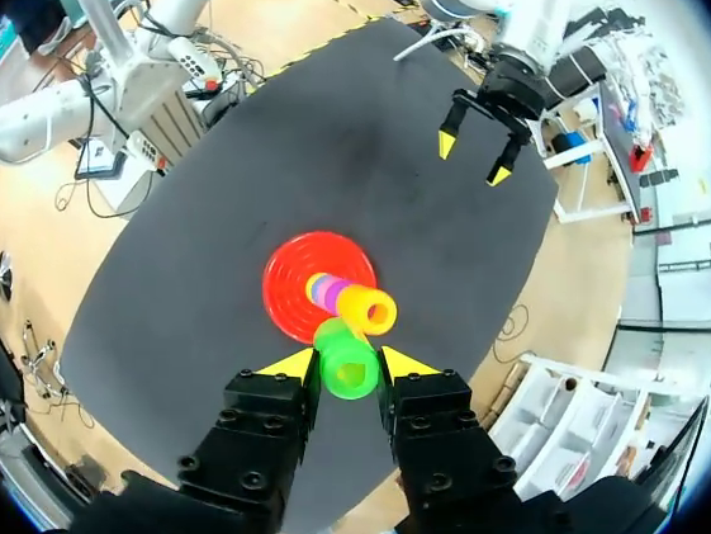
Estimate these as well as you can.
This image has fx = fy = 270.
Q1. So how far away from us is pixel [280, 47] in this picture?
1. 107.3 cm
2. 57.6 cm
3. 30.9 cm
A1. 1. 107.3 cm

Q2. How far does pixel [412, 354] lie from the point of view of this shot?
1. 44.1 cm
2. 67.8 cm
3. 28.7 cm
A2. 1. 44.1 cm

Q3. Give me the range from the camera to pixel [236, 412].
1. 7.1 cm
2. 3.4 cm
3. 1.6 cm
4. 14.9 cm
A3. 1. 7.1 cm

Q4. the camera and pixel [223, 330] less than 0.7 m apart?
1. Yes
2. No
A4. 1. Yes

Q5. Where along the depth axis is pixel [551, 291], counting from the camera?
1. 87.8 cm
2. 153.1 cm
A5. 2. 153.1 cm

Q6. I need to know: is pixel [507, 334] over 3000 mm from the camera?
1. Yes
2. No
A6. 2. No

